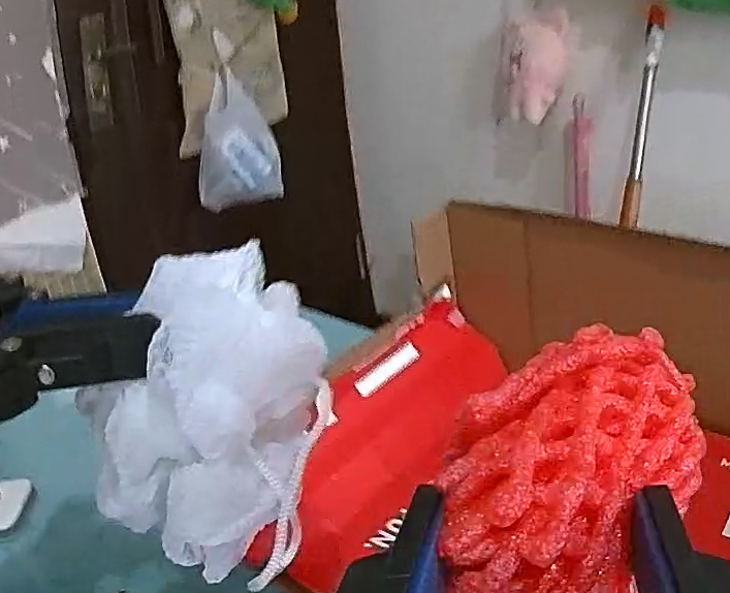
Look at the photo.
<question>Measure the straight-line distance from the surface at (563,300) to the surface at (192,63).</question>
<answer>1.25 m</answer>
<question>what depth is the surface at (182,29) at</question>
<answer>1.36 m</answer>
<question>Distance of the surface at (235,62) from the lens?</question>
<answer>1.48 m</answer>
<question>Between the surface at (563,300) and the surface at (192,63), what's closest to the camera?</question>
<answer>the surface at (563,300)</answer>
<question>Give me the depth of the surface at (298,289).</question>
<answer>1.84 m</answer>
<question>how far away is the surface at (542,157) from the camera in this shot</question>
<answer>1.42 m</answer>
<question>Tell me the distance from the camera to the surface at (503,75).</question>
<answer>1.41 m</answer>
